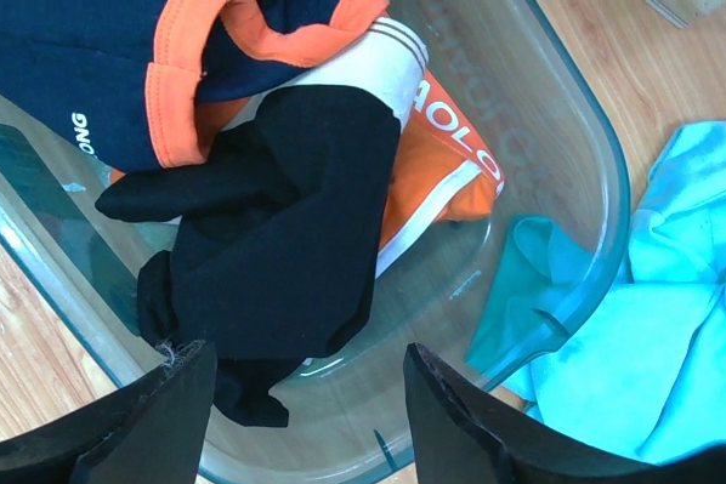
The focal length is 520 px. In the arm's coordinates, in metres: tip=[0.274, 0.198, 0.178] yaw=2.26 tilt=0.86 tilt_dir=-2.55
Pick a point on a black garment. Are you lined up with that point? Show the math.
Black garment: at (282, 243)
Spot straight below the gripper: (296, 329)
Gap right in the image ~ -0.007 m
Gap up in the image ~ 0.036 m
Image right, in the arm's axes = (cos(yaw), sin(yaw)) = (cos(2.26), sin(2.26)) = (-0.636, 0.772)
Image up, in the arm's axes = (-sin(yaw), cos(yaw)) = (-0.772, -0.636)
Move = gap right * image right + gap up * image up = -0.007 * (-0.636, 0.772) + 0.036 * (-0.772, -0.636) = (-0.023, -0.028) m
New position = tip + move = (0.274, 0.198) + (-0.023, -0.028) = (0.251, 0.170) m
Distance to move = sqrt((-0.023)**2 + (-0.028)**2) = 0.036 m
Lined up (within 0.02 m)? 0.036 >= 0.02, so no
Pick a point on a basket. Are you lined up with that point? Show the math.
Basket: at (562, 146)
Spot straight below the gripper: (296, 329)
Gap right in the image ~ 0.135 m
Gap up in the image ~ 0.091 m
Image right, in the arm's axes = (cos(yaw), sin(yaw)) = (cos(2.26), sin(2.26)) = (-0.636, 0.772)
Image up, in the arm's axes = (-sin(yaw), cos(yaw)) = (-0.772, -0.636)
Move = gap right * image right + gap up * image up = 0.135 * (-0.636, 0.772) + 0.091 * (-0.772, -0.636) = (-0.156, 0.046) m
New position = tip + move = (0.274, 0.198) + (-0.156, 0.046) = (0.118, 0.244) m
Distance to move = sqrt((-0.156)**2 + 0.046**2) = 0.163 m
Lined up (within 0.02 m)? 0.163 >= 0.02, so no
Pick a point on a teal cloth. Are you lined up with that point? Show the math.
Teal cloth: at (695, 305)
Spot straight below the gripper: (296, 329)
Gap right in the image ~ 0.235 m
Gap up in the image ~ 0.007 m
Image right, in the arm's axes = (cos(yaw), sin(yaw)) = (cos(2.26), sin(2.26)) = (-0.636, 0.772)
Image up, in the arm's axes = (-sin(yaw), cos(yaw)) = (-0.772, -0.636)
Move = gap right * image right + gap up * image up = 0.235 * (-0.636, 0.772) + 0.007 * (-0.772, -0.636) = (-0.155, 0.177) m
New position = tip + move = (0.274, 0.198) + (-0.155, 0.177) = (0.119, 0.375) m
Distance to move = sqrt((-0.155)**2 + 0.177**2) = 0.235 m
Lined up (within 0.02 m)? 0.235 >= 0.02, so no
